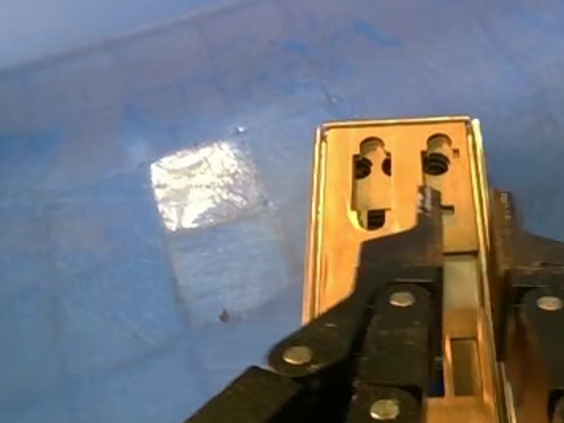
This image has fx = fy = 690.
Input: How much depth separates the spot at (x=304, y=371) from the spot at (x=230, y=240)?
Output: 98 millimeters
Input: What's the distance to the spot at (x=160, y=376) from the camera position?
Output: 184 millimeters
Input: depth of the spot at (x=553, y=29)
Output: 228 millimeters
